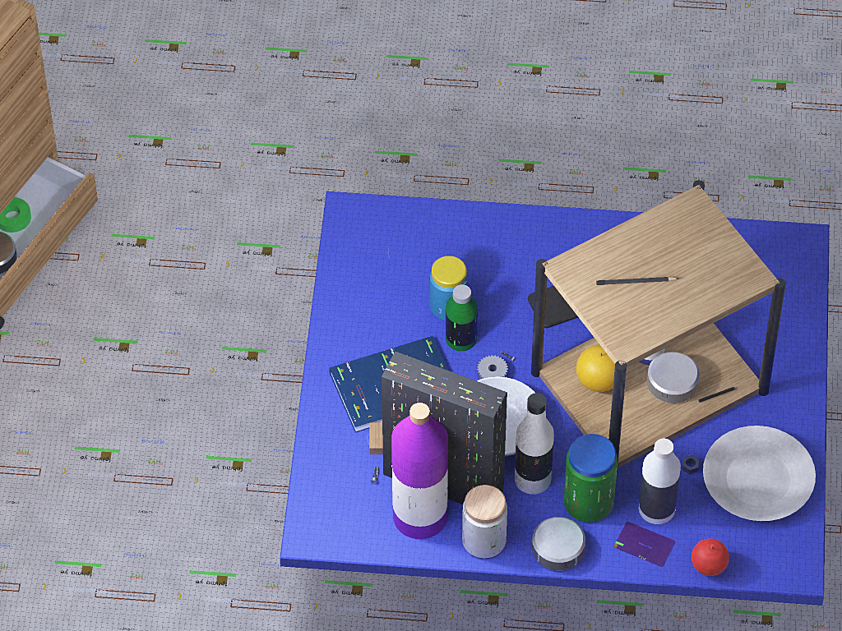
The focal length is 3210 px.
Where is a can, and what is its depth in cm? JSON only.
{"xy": [558, 543], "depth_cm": 511.4}
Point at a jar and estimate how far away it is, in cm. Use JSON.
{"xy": [484, 521], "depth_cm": 504.4}
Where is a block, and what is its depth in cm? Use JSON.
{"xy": [376, 438], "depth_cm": 524.6}
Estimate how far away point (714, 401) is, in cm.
529.0
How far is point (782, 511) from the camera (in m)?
5.170
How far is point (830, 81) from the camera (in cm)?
647.9
